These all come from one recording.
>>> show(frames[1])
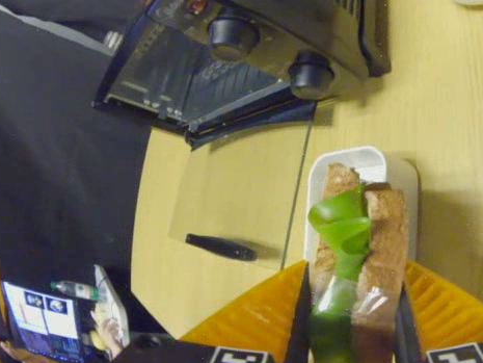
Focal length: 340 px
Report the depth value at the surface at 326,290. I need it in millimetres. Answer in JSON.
{"result_mm": 111}
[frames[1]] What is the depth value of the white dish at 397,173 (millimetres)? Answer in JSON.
{"result_mm": 190}
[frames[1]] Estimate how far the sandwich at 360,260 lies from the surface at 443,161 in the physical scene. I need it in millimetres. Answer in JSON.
{"result_mm": 137}
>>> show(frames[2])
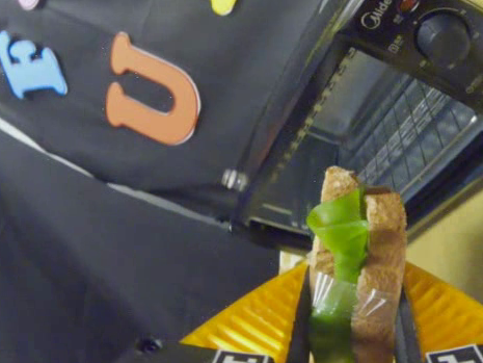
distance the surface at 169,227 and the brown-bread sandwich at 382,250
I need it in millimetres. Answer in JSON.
{"result_mm": 1032}
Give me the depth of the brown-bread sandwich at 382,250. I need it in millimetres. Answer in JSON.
{"result_mm": 106}
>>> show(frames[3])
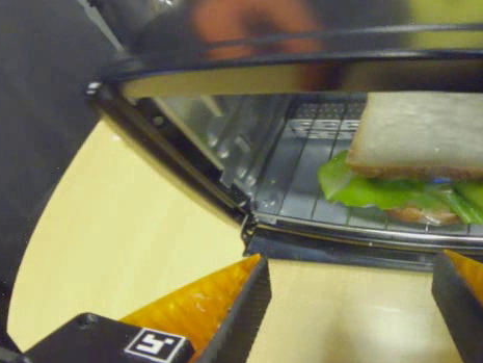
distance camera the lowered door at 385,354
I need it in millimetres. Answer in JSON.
{"result_mm": 195}
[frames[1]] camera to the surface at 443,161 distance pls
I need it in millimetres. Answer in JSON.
{"result_mm": 198}
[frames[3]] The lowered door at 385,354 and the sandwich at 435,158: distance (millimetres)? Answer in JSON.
{"result_mm": 162}
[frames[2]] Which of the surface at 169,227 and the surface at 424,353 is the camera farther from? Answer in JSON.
{"result": "surface at 169,227"}
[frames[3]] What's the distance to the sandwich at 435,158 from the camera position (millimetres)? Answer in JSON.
{"result_mm": 169}
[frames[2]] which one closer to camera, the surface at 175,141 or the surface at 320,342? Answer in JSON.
{"result": "surface at 320,342"}
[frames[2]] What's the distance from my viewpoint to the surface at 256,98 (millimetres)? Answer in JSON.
{"result_mm": 791}
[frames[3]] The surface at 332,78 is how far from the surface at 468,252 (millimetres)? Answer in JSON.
{"result_mm": 158}
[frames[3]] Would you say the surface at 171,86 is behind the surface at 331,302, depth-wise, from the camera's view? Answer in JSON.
{"result": false}
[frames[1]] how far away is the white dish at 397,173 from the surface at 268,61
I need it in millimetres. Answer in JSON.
{"result_mm": 128}
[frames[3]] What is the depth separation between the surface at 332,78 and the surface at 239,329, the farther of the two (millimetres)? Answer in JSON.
{"result_mm": 25}
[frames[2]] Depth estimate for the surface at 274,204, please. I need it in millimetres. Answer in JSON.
{"result_mm": 400}
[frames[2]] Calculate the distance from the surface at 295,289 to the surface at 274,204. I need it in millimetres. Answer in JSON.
{"result_mm": 282}
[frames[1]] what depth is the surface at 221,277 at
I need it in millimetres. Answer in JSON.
{"result_mm": 428}
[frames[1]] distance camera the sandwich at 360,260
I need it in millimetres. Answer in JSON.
{"result_mm": 110}
